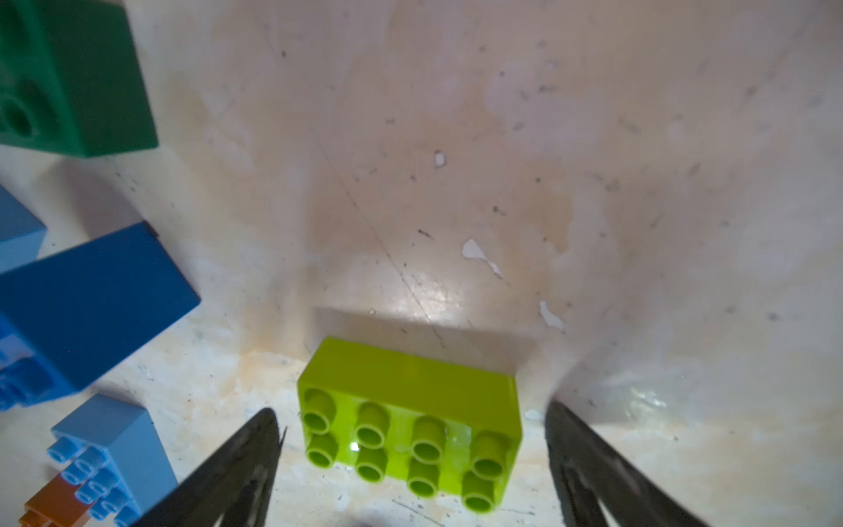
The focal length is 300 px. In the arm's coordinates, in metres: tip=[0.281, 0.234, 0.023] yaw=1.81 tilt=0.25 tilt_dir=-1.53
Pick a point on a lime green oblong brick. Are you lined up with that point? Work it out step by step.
Lime green oblong brick: pixel (410, 420)
Spot straight below the gripper: (414, 423)
Gap right in the image ≈ 0.001 m
Gap up in the image ≈ 0.011 m
Image right, in the arm's axes = (cos(yaw), sin(yaw)) = (cos(1.81), sin(1.81)) = (-0.237, 0.972)
Image up, in the arm's axes = (-sin(yaw), cos(yaw)) = (-0.972, -0.237)
Move = gap right * image right + gap up * image up = 0.001 * (-0.237, 0.972) + 0.011 * (-0.972, -0.237) = (-0.011, -0.002) m
Goal = tip + move = (0.281, 0.234) + (-0.011, -0.002) = (0.270, 0.232) m
Length of the move = sqrt((-0.011)^2 + (-0.002)^2) = 0.011 m
Lined up (within 0.02 m)? 0.011 < 0.02, so yes
